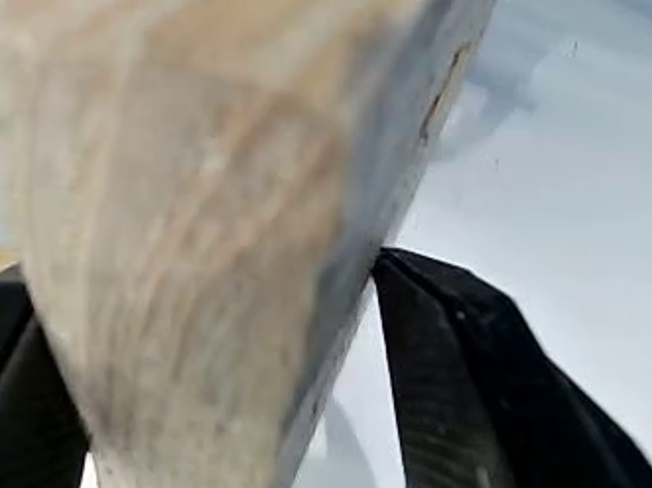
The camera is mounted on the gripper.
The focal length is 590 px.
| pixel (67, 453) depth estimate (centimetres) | 7.0 |
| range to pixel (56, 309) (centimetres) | 6.1 |
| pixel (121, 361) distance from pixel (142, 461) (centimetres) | 2.0 |
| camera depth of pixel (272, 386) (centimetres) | 6.2 |
